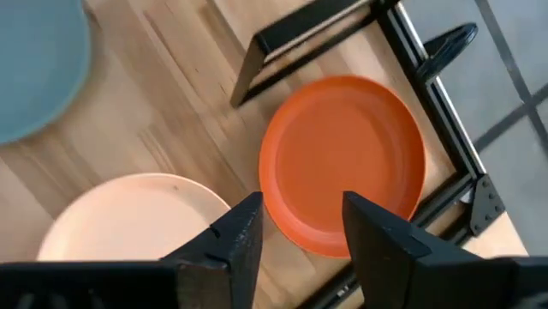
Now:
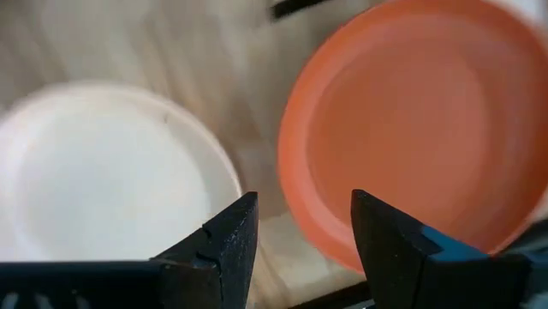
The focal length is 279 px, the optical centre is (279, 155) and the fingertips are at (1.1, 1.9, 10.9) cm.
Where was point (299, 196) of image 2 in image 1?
[283, 218]
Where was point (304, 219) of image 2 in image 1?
[292, 234]
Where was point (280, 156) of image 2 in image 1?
[263, 191]
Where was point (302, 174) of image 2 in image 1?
[280, 203]
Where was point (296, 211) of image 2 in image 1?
[284, 228]
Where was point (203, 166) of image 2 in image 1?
[208, 216]
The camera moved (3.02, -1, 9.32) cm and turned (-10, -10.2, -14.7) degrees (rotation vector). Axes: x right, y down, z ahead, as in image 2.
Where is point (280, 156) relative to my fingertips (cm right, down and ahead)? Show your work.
In image 1: (263, 191)
Lens distortion: small
Without the rotation = (263, 191) rotated by (10, 10.2, 14.7) degrees = (310, 144)
Shift in x = 310 - 280 = 30 px
Pixels from centre = 310 - 279 = 31 px
Depth = (focal length * move right - pixels from centre * move ahead) / shift = (279 * 3.02 - 31 * 9.32) / 30 = (842.58 - 288.92) / 30 = 553.66 / 30 = 18.5 cm
Right of the camera = (x - centre x) * depth / focal length = (280 - 279) * 18.5 / 279 = 0.1 cm
Down from the camera = (y - centre y) * depth / focal length = (156 - 155) * 18.5 / 279 = 0.1 cm
Offset = (right, down, depth) - fingertips = (0.1, 0.1, 18.5) - (1.1, 1.9, 10.9) = (-1.0, -1.8, 7.6) cm
Between the fingers? no
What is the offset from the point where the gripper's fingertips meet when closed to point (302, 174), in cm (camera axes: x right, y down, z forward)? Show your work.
In image 1: (280, 203)
Lens distortion: small
Without the rotation = (280, 203) rotated by (10, 10.2, 14.7) degrees = (323, 160)
Shift in x = 323 - 302 = 21 px
Pixels from centre = 323 - 279 = 44 px
Depth = (focal length * move right - pixels from centre * move ahead) / shift = (279 * 3.02 - 44 * 9.32) / 21 = (842.58 - 410.08) / 21 = 432.5 / 21 = 20.6 cm
Right of the camera = (x - centre x) * depth / focal length = (302 - 279) * 20.6 / 279 = 1.7 cm
Down from the camera = (y - centre y) * depth / focal length = (174 - 155) * 20.6 / 279 = 1.4 cm
Offset = (right, down, depth) - fingertips = (1.7, 1.4, 20.6) - (1.1, 1.9, 10.9) = (0.6, -0.5, 9.7) cm
Between the fingers? no
